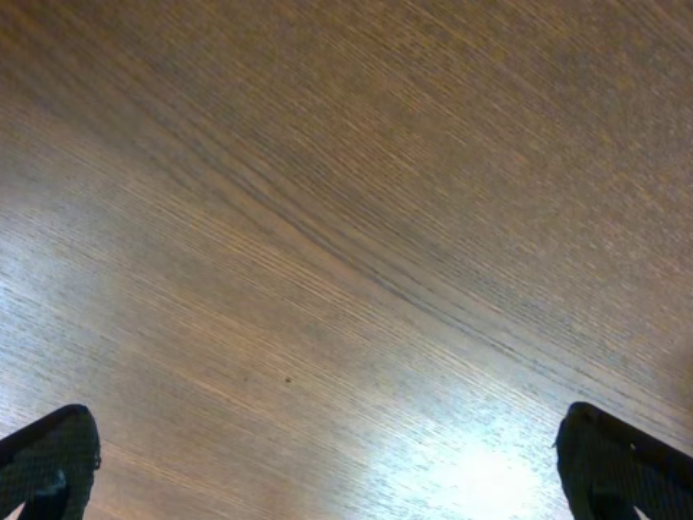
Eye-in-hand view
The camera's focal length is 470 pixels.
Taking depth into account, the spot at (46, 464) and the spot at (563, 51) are 23.7 cm apart.
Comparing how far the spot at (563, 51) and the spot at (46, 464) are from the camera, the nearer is the spot at (46, 464).
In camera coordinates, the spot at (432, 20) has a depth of 20.6 cm.
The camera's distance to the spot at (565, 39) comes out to 21.0 cm.
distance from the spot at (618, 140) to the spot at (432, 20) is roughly 10.5 cm
